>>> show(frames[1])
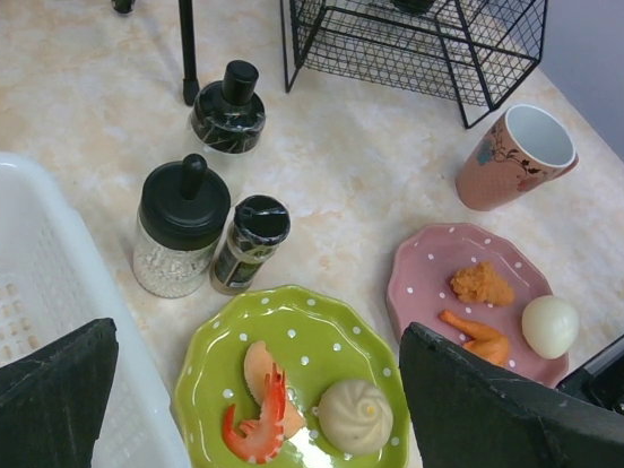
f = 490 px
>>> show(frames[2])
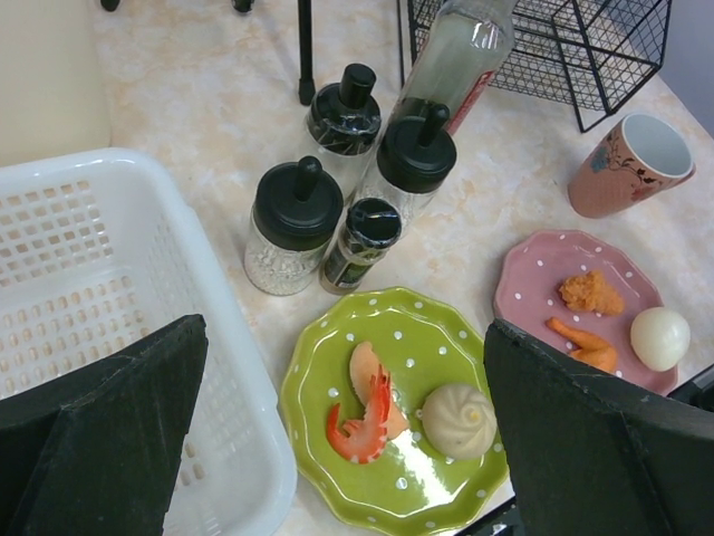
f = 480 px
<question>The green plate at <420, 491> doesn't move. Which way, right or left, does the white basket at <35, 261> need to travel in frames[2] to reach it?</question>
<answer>right</answer>
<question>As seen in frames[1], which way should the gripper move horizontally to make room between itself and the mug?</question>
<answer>left</answer>
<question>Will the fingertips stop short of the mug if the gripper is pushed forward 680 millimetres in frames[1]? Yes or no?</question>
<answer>No.</answer>
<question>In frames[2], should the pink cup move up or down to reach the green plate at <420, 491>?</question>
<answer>down</answer>
